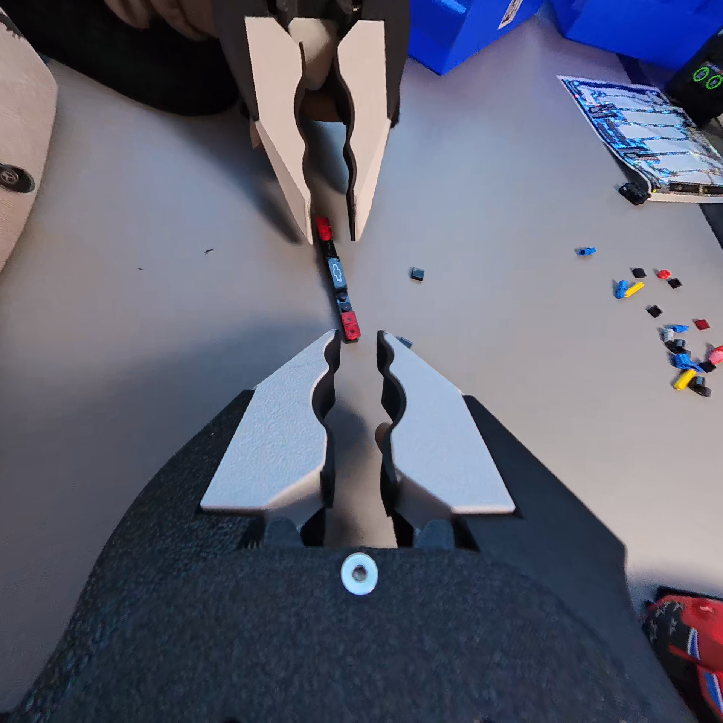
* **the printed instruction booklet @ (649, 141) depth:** 12.9 inches.
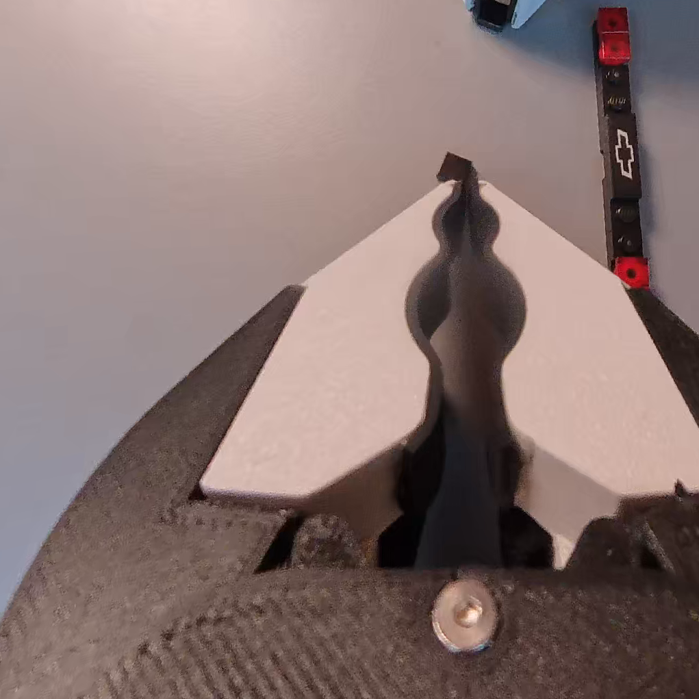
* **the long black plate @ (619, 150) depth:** 5.0 inches.
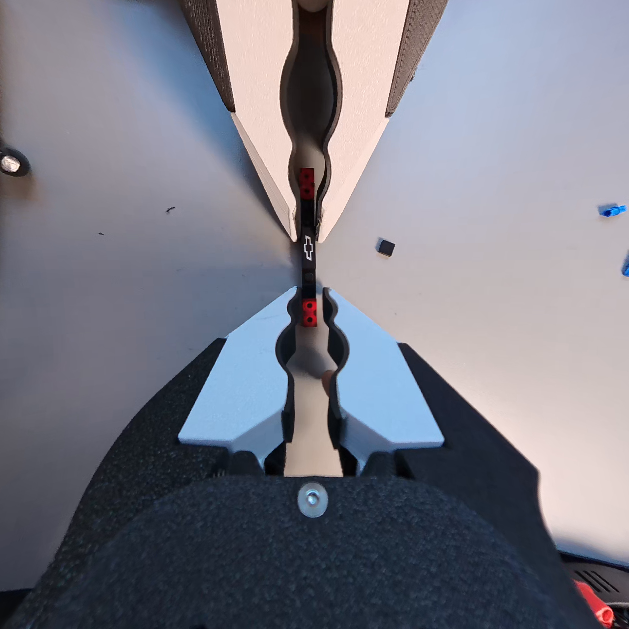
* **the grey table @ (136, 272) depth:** 5.7 inches.
